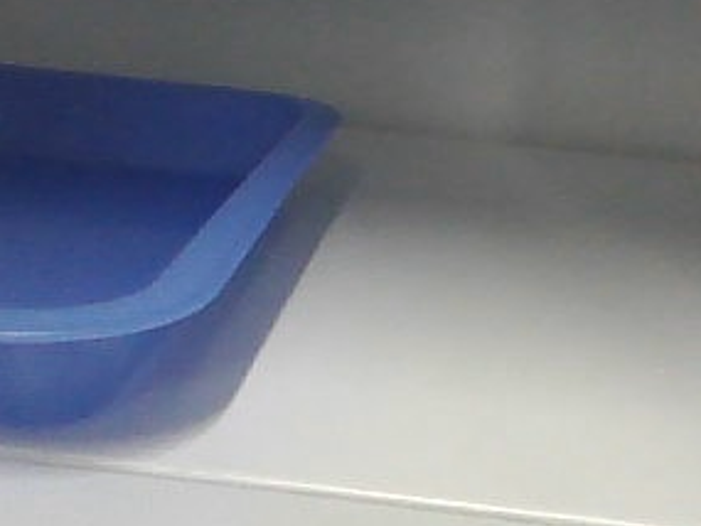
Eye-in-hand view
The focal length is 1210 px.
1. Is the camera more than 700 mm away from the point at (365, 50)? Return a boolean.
false
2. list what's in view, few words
blue tray, white shelf-like surface, grey back wall
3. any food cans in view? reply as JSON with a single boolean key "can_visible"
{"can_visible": false}
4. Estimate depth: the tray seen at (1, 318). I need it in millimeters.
237 mm
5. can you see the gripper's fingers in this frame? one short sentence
No, no gripper fingers are visible.
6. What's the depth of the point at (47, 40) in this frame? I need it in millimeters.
595 mm
